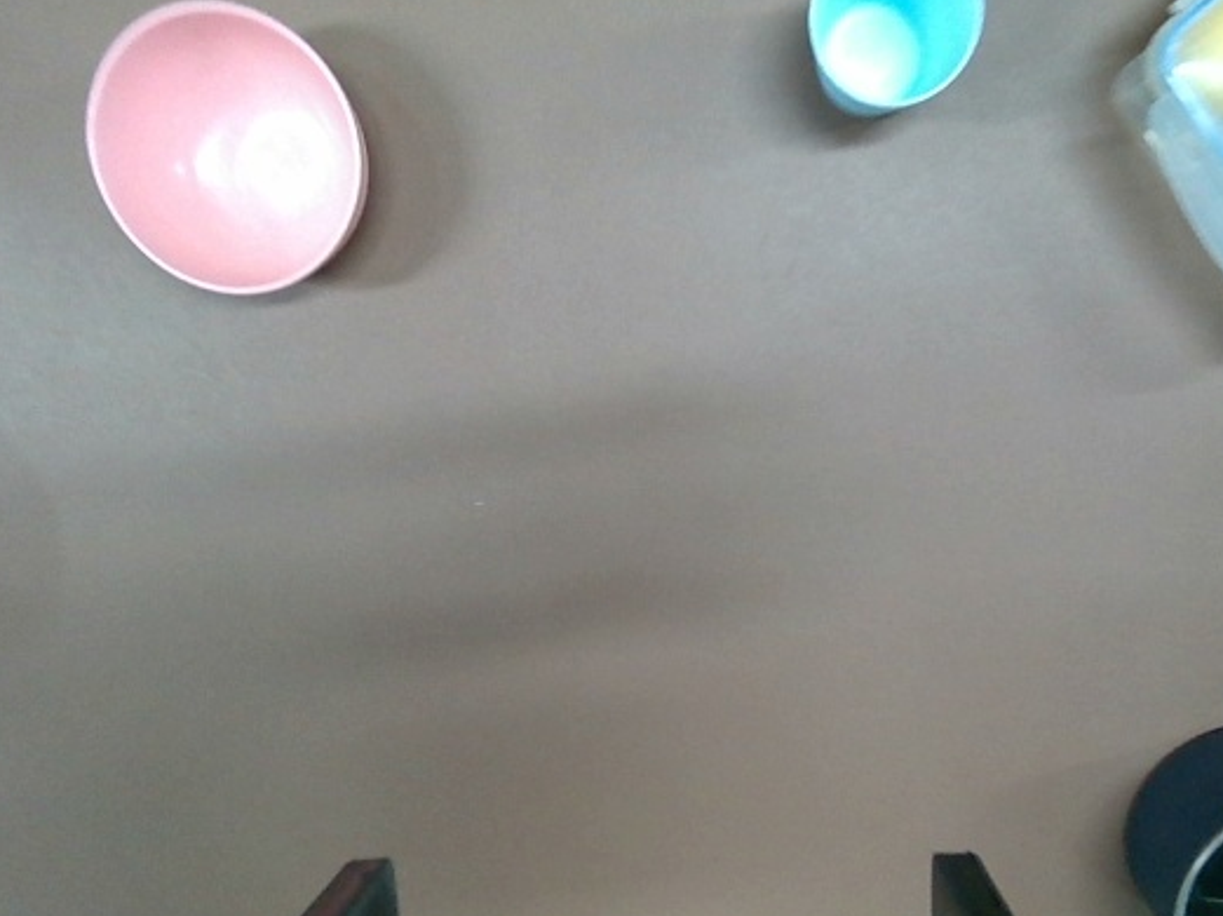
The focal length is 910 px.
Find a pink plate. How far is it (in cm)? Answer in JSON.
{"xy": [224, 139], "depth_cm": 48.6}
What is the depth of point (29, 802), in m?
0.606
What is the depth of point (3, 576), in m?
0.566
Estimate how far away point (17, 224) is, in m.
0.514
